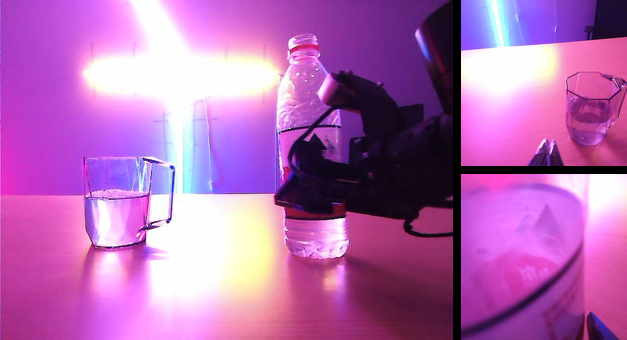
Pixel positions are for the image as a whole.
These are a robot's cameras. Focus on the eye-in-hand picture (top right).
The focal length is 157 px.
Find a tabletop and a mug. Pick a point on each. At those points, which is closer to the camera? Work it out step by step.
Tabletop: at (503, 86), depth ≈ 41.1 cm
Mug: at (591, 107), depth ≈ 20.5 cm
Compare the depths: 20.5 < 41.1
Closer: mug
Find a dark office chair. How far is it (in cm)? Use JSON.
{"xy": [617, 17], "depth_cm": 165.5}
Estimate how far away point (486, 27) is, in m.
1.616
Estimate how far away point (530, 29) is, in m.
1.769
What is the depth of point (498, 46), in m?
1.747
